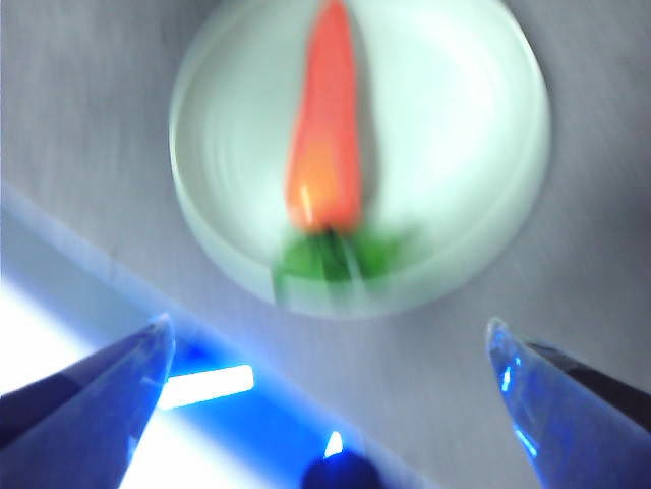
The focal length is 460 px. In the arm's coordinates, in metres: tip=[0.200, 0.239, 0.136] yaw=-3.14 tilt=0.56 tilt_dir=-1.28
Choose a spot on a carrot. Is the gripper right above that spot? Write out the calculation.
Carrot: pixel (323, 188)
Going straight down, the gripper lands at: (370, 325)
Offset right in the image ≈ -0.019 m
Offset up in the image ≈ 0.066 m
Image right, in the arm's axes = (cos(yaw), sin(yaw)) = (cos(-3.14), sin(-3.14)) = (-1.000, -0.002)
Image up, in the arm's axes = (-sin(yaw), cos(yaw)) = (0.002, -1.000)
Move = offset right × image right + offset up × image up = -0.019 × (-1.000, -0.002) + 0.066 × (0.002, -1.000) = (0.019, -0.066) m
Target = tip + move = (0.200, 0.239) + (0.019, -0.066) = (0.219, 0.173) m
Length of the move = √(0.019² + (-0.066)²) = 0.069 m
Lined up (within 0.02 m)? 0.069 ≥ 0.02, so no
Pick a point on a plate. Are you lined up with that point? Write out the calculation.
Plate: pixel (453, 107)
Going straight down, the gripper lands at: (370, 325)
Offset right in the image ≈ 0.047 m
Offset up in the image ≈ 0.120 m
Image right, in the arm's axes = (cos(yaw), sin(yaw)) = (cos(-3.14), sin(-3.14)) = (-1.000, -0.002)
Image up, in the arm's axes = (-sin(yaw), cos(yaw)) = (0.002, -1.000)
Move = offset right × image right + offset up × image up = 0.047 × (-1.000, -0.002) + 0.120 × (0.002, -1.000) = (-0.047, -0.120) m
Target = tip + move = (0.200, 0.239) + (-0.047, -0.120) = (0.153, 0.119) m
Length of the move = √((-0.047)² + (-0.120)²) = 0.129 m
Lined up (within 0.02 m)? 0.129 ≥ 0.02, so no
